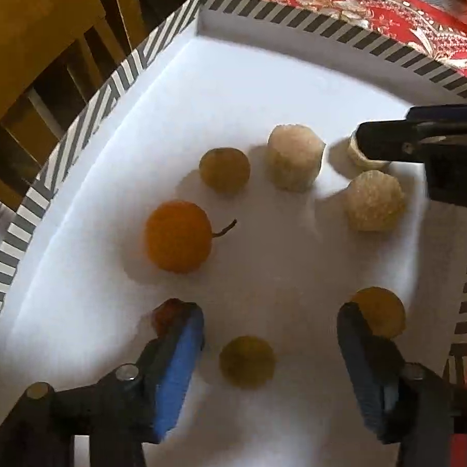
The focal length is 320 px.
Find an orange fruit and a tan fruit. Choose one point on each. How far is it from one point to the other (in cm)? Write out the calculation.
Orange fruit: pixel (179, 235), depth: about 13.3 cm
Tan fruit: pixel (294, 148), depth: about 16.2 cm
Offset across the image: about 6.8 cm
Depth offset = 16.2 - 13.3 = 2.9 cm
Straight-line distance = sqrt(offset across the image^2 + depth offset^2) = sqrt(6.8^2 + 2.9^2) = 7.4 cm
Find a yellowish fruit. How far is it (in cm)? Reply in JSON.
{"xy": [381, 307], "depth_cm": 13.4}
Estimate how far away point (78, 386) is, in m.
0.129
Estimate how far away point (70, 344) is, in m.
0.136
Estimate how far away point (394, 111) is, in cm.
20.2
